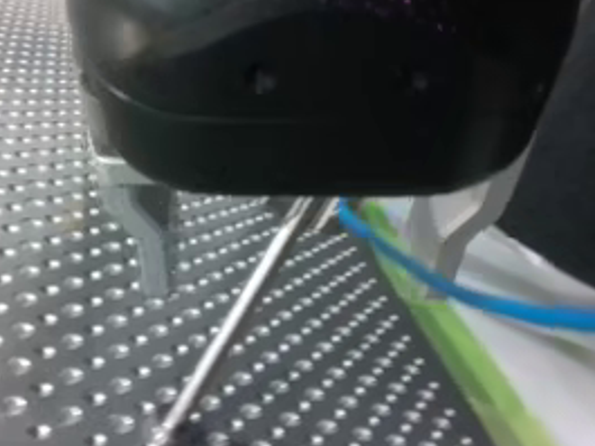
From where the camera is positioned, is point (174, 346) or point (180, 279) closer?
point (174, 346)

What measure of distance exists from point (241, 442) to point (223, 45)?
0.218 meters

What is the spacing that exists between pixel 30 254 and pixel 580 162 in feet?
2.313

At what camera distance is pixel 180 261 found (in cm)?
36.7

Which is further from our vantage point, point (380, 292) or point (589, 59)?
point (589, 59)

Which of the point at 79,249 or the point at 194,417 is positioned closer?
the point at 194,417

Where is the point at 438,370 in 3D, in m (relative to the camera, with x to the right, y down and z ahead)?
(0.084, 0.088, 0.411)

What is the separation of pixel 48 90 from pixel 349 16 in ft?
1.447

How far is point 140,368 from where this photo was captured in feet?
0.914

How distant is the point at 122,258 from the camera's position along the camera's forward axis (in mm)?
339

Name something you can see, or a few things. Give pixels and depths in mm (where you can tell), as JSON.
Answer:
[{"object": "blue cable", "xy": [528, 312]}, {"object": "thin upright post", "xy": [232, 326], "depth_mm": 235}]

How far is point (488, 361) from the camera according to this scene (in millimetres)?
456

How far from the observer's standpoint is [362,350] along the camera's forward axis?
38.6cm

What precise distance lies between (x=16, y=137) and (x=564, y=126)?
0.668 meters

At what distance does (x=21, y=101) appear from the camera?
0.438 m

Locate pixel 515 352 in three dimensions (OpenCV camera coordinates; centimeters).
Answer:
(15.4, 9.2, 49.5)

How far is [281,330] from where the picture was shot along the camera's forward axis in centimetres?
35.9

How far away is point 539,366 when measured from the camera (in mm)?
500
